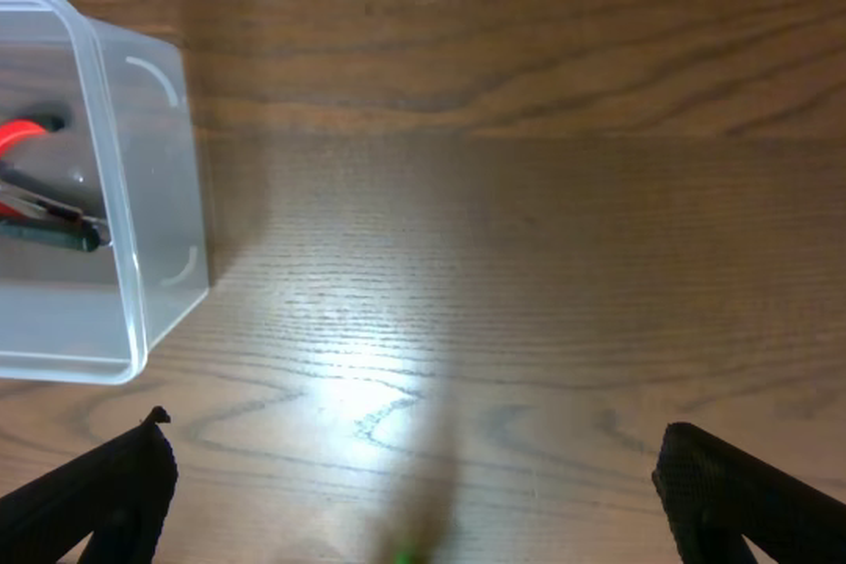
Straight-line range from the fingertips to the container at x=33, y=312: 0.34 m.
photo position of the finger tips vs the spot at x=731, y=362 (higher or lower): Lower.
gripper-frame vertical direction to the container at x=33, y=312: Down.
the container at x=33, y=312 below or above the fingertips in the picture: Above.
